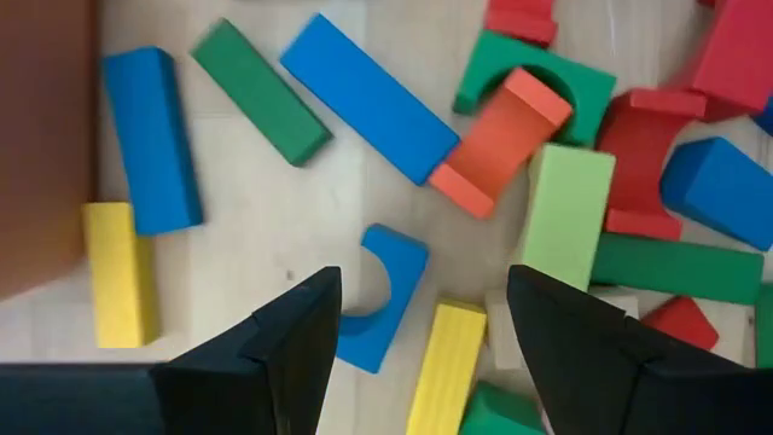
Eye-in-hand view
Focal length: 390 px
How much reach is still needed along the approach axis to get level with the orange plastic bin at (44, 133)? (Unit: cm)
approximately 8.5 cm
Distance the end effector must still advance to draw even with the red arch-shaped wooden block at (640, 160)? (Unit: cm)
approximately 7.4 cm
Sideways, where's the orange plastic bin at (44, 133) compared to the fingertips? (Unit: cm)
left by 17.1 cm
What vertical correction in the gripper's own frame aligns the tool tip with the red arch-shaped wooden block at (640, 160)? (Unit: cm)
up by 2.2 cm
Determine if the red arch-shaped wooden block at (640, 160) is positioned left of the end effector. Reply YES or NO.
NO
